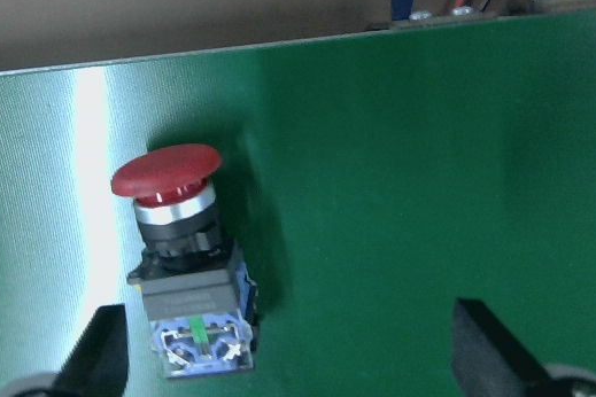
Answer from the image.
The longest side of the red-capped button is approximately 4 cm.
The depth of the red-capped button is 17 cm.
